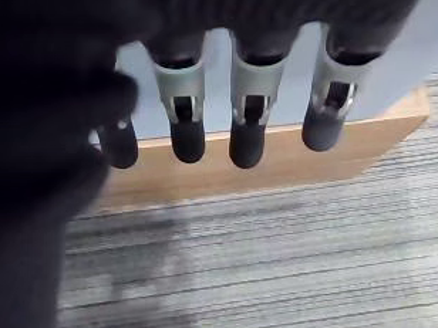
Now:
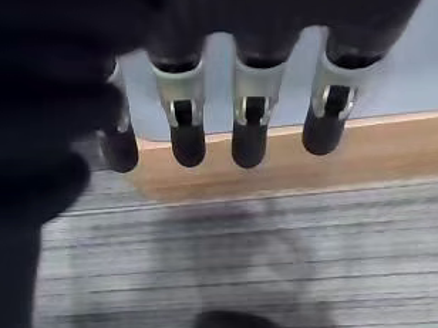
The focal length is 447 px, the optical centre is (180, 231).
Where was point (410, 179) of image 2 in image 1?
[242, 192]
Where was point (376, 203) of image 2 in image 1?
[213, 216]
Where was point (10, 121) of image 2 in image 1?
on the gripper
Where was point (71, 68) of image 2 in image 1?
on the gripper
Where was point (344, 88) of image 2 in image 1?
on the gripper
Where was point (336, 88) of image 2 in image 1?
on the gripper
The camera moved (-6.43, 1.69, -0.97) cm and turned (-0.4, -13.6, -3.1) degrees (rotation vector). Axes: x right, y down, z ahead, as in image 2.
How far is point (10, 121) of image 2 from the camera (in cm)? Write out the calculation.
Same point in image 1: it moves with the camera, so can't triangulate
Depth by eye ≈ 6.3 cm
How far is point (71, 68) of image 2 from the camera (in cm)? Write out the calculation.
Same point in image 1: it moves with the camera, so can't triangulate
Depth by eye ≈ 6.6 cm
